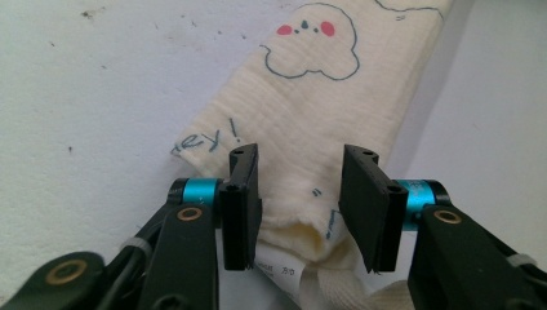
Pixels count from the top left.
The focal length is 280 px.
Query: I'd like the distance from the camera to the white cartoon cloud at column 310, row 39. Give it in millimetres.
Result: 134
Query: I'd like the distance from the camera to point column 350, row 200. Give it in millimetres.
Result: 89
Query: I'd like the distance from the camera to point column 240, row 101. Give it in millimetres.
Result: 109
Query: I'd like the distance from the camera to point column 125, row 147. Give it in millimetres.
Result: 121
Query: I'd like the distance from the camera to point column 396, row 60. Give it in millimetres.
Result: 142
Query: I'd like the distance from the camera to point column 156, row 262. Give it in millimetres.
Result: 52
